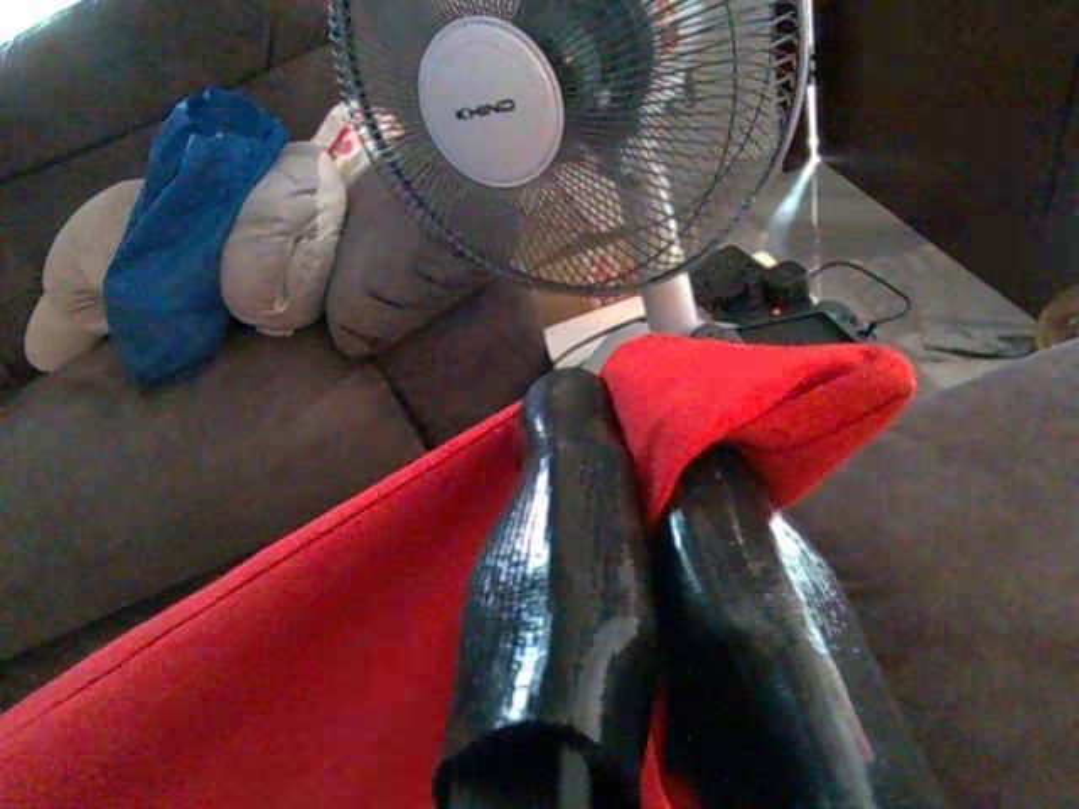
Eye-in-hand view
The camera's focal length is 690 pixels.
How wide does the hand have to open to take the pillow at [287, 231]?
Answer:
approximately 11.9 centimeters
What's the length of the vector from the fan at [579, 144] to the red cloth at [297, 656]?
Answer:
approximately 42.3 centimeters
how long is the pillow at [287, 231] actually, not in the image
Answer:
approximately 24.4 centimeters
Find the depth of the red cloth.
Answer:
approximately 9.5 centimeters
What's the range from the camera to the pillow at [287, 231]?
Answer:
approximately 81.1 centimeters
